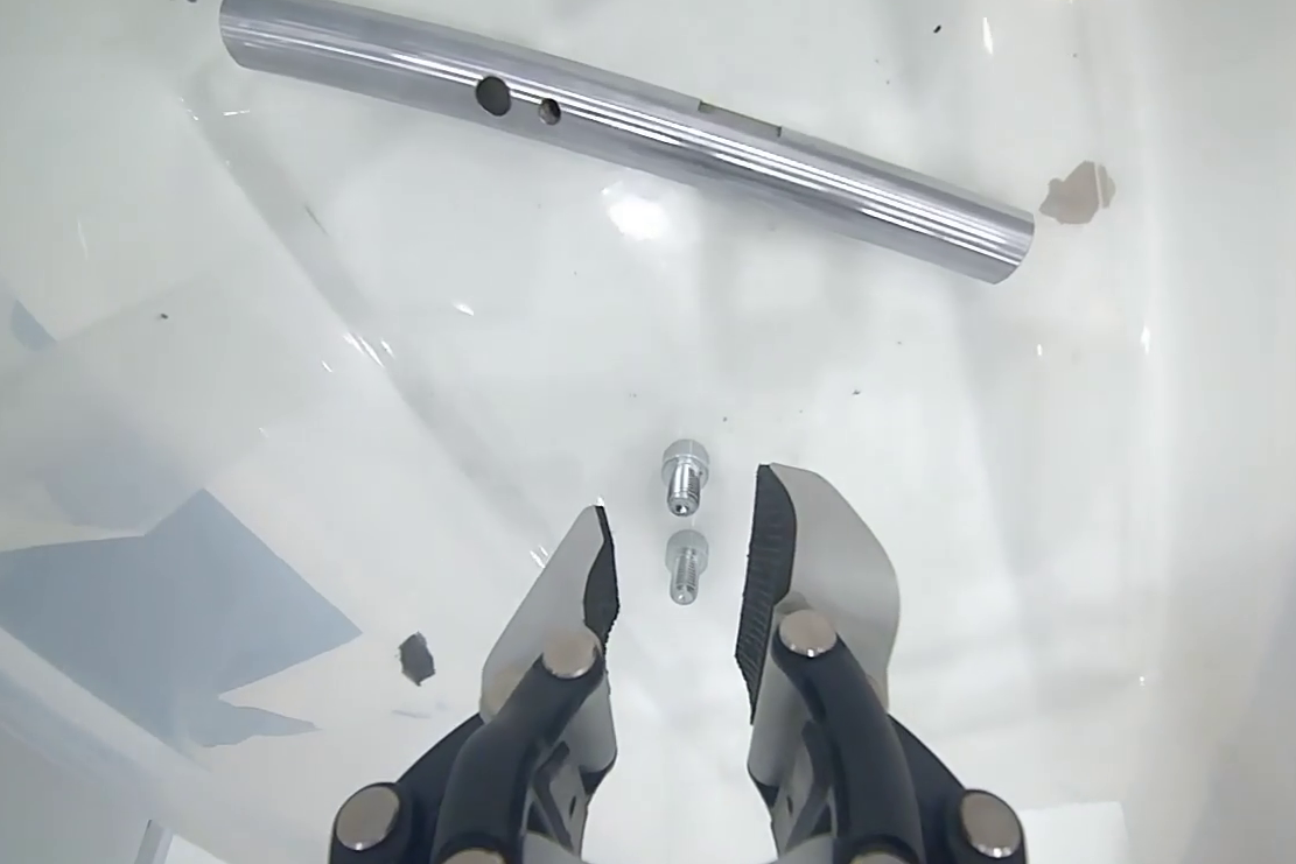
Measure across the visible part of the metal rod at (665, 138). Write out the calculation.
Actual span ~ 15.9 cm
Edges: (220, 9), (1029, 244)
Span in pixels = sqrt((1029 - 220)**2 + (244 - 9)**2) = 842 px
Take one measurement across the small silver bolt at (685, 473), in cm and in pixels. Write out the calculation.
Actual span ~ 2.1 cm
Edges: (685, 438), (685, 517)
Span in pixels = 517 - 438 = 79 px
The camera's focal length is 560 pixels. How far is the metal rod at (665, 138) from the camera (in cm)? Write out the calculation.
Distance = focal length * actual span / span in pixels = 560 * 15.9 / 842 = 10.6 cm
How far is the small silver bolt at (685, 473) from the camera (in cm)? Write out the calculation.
Distance = focal length * actual span / span in pixels = 560 * 2.1 / 79 = 14.9 cm
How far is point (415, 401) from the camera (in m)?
0.150
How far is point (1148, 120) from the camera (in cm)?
10.5
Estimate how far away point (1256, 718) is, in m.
0.210
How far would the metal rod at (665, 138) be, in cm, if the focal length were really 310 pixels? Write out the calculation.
Distance = focal length * actual span / span in pixels = 310 * 15.9 / 842 = 5.9 cm
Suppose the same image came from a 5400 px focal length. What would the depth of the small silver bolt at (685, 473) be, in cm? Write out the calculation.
Distance = focal length * actual span / span in pixels = 5400 * 2.1 / 79 = 143.5 cm
